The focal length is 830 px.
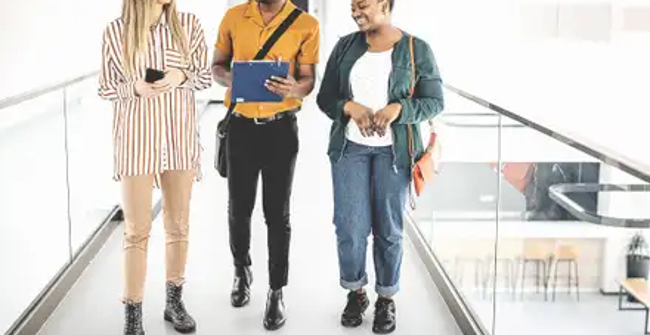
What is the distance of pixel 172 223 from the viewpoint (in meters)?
2.87

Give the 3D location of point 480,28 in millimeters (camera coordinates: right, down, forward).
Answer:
(3140, -2803, 16799)

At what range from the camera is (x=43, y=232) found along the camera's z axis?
5.01 meters

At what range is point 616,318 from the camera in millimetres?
15610

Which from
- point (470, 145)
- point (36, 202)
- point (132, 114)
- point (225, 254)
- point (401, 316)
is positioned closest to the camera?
point (132, 114)

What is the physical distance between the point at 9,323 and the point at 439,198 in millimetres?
5343

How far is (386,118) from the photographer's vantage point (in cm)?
266

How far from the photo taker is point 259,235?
14.3 ft

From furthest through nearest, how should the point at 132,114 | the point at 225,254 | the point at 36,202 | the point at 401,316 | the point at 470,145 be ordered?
1. the point at 470,145
2. the point at 36,202
3. the point at 225,254
4. the point at 401,316
5. the point at 132,114

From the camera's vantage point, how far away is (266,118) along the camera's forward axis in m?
2.84

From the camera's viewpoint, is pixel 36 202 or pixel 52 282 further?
pixel 36 202

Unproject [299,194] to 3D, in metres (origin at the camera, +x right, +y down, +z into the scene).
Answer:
(-0.17, 0.18, 5.50)

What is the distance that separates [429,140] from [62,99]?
2048 millimetres

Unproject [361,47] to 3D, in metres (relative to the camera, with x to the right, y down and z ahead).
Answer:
(0.12, -0.40, 2.76)

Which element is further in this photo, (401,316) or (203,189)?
(203,189)

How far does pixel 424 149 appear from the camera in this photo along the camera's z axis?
9.48ft

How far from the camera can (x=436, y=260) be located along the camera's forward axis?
3840 millimetres

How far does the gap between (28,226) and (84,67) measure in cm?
156

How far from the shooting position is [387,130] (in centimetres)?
280

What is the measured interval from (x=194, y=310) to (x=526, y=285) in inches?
569

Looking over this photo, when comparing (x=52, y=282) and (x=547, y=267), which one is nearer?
(x=52, y=282)

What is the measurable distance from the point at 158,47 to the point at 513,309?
12579 mm

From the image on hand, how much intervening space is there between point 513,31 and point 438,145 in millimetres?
14852
